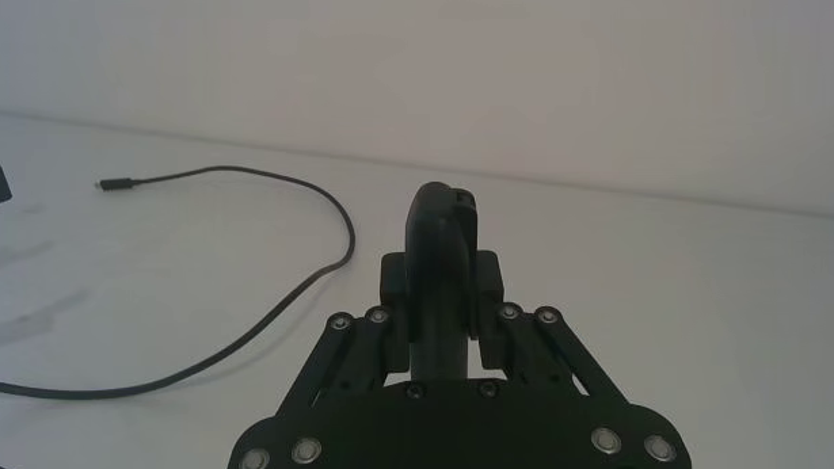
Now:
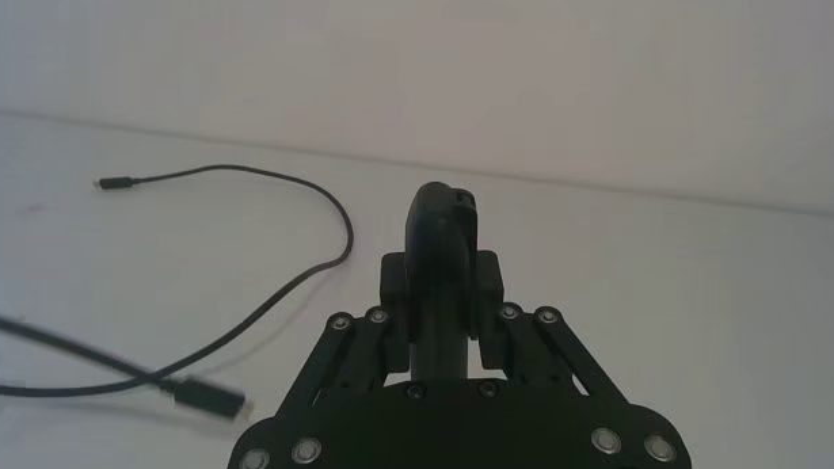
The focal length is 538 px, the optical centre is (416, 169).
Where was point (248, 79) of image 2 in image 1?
[249, 80]
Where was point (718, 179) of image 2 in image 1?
[714, 180]
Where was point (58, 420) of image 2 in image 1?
[69, 424]
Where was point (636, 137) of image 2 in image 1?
[634, 139]
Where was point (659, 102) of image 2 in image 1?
[657, 104]
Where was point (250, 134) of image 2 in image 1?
[250, 135]
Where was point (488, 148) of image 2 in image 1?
[488, 149]
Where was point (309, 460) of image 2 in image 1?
on the gripper
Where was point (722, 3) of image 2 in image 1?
[719, 7]
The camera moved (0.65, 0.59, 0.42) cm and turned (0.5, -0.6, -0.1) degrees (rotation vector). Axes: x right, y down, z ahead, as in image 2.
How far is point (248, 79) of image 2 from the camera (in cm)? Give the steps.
Match in image 1: (249, 80)
Lens distortion: small
Corrected for the turn = (249, 80) rotated by (-0.5, 0.6, 0.1) degrees = (256, 85)
Shift in x = 256 − 248 = 8 px, too small to triangulate
Depth by eye ≈ 58.6 cm
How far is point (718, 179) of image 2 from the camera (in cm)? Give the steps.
Match in image 1: (714, 180)
Lens distortion: small
Corrected for the turn = (714, 180) rotated by (-0.5, 0.6, 0.1) degrees = (721, 185)
Shift in y = 185 − 179 = 6 px, too small to triangulate
Depth by eye ≈ 50.9 cm
